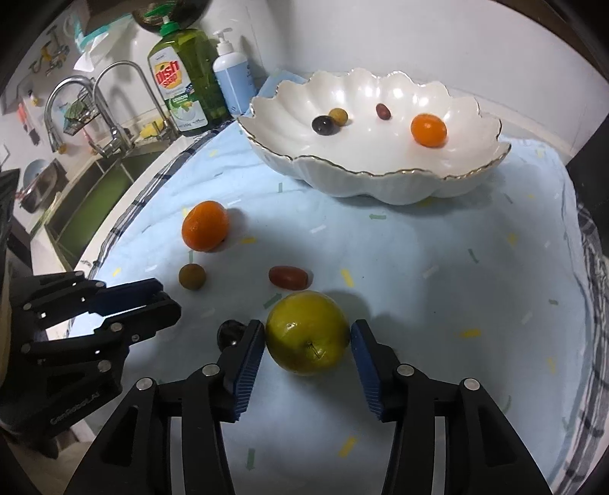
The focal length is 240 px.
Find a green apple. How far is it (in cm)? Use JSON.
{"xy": [307, 327], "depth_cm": 10.7}
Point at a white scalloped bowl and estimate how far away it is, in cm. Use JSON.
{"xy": [373, 157], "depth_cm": 22.9}
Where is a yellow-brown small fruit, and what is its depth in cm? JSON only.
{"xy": [191, 277], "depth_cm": 17.2}
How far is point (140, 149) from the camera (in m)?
0.468
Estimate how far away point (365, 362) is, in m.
0.090
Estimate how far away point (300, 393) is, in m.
0.129
